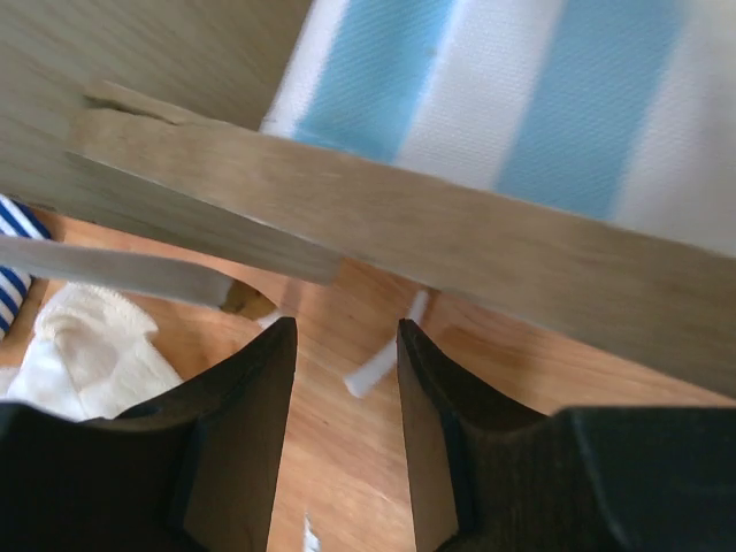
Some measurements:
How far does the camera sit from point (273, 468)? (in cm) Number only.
11.4
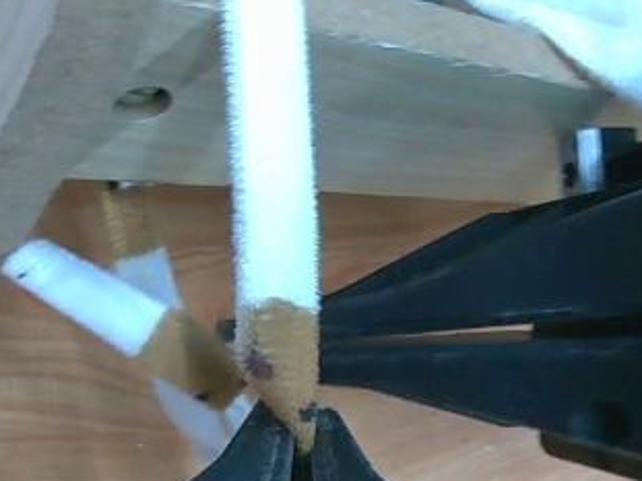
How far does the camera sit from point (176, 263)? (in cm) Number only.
24.6
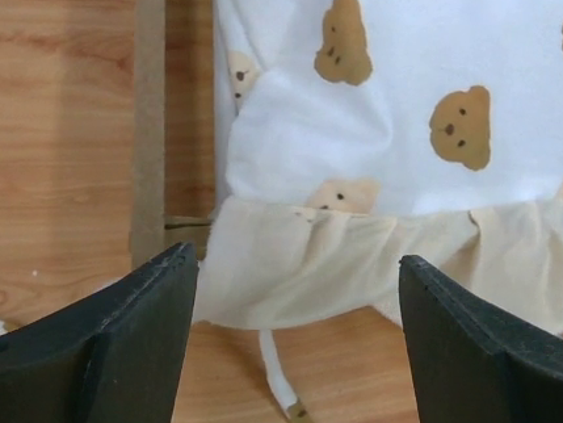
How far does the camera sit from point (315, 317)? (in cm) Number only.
23.2
